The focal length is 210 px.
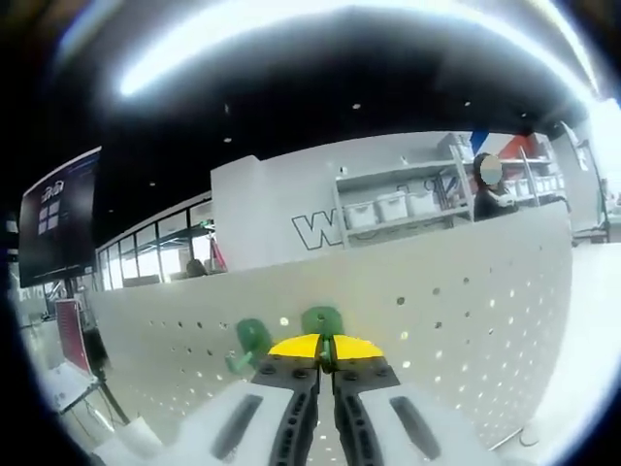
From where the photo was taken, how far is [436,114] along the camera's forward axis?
2.20m

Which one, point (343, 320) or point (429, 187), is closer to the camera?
point (343, 320)

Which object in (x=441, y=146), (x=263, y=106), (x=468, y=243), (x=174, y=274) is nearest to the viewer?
(x=468, y=243)

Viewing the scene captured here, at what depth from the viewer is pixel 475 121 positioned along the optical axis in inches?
89.28

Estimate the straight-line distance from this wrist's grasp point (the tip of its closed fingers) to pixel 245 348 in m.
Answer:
0.07

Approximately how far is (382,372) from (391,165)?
289.7cm

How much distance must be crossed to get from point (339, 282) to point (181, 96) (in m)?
2.29

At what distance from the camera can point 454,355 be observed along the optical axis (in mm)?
114

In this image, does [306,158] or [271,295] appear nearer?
[271,295]

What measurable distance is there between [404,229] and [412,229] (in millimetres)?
123

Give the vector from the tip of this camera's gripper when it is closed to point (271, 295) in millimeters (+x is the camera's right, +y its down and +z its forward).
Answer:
(-45, -18, 0)

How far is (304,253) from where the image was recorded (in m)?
2.65

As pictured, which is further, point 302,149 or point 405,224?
point 302,149

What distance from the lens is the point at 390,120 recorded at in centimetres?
237.9

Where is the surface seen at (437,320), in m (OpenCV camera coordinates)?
(0.078, 0.056, 0.117)

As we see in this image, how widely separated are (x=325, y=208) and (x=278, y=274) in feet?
8.42

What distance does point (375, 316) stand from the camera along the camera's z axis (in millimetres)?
121

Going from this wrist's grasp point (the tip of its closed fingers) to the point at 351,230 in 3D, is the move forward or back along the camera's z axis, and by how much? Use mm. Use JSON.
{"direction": "forward", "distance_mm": 1858}

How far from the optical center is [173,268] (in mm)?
3442

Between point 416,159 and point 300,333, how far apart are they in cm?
304.0

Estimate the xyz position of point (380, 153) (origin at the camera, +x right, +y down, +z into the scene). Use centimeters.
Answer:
(81.1, -118.3, 262.0)

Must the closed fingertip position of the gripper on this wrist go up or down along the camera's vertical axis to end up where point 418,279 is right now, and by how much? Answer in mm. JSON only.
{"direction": "up", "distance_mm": 30}

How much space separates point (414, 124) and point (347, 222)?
1.93 meters

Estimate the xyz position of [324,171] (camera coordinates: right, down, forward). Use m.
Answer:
(0.026, -0.910, 2.681)

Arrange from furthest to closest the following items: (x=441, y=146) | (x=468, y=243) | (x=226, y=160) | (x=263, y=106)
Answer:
(x=226, y=160) > (x=441, y=146) > (x=263, y=106) > (x=468, y=243)

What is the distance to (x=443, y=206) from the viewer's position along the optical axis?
2.49 m

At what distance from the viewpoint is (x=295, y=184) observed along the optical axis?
8.872 feet
